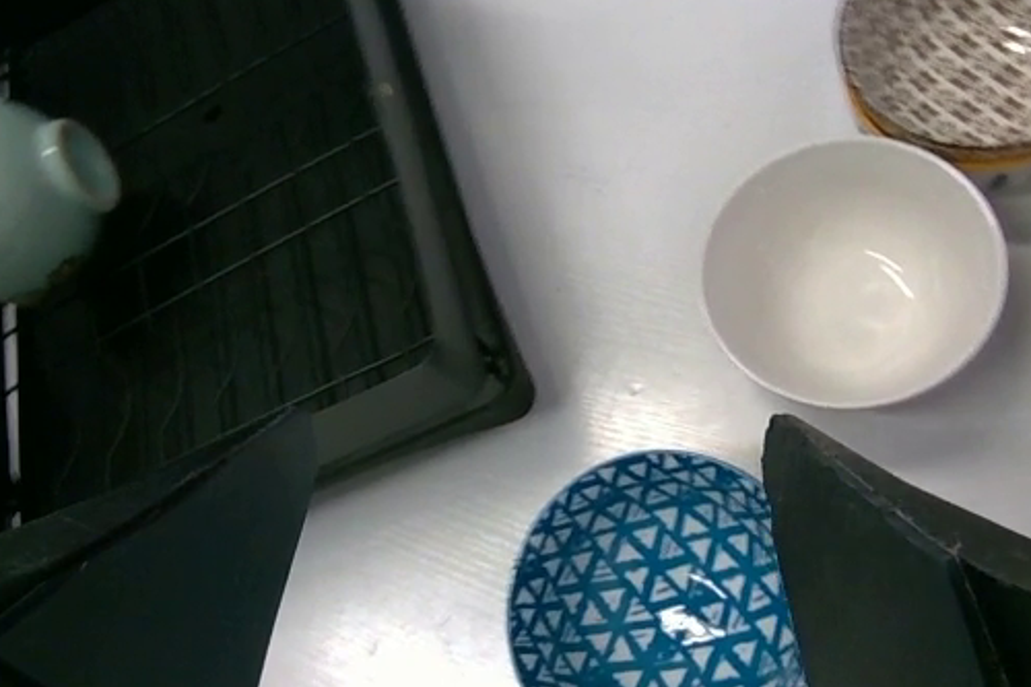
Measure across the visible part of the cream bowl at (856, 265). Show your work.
Real size ≈ 11.4 cm
Edge pixels: (704, 273), (1007, 273)
Size in the image = 1007 - 704 = 303 px
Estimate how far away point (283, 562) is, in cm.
13.5
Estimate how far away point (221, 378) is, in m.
0.449
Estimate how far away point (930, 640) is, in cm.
8.0
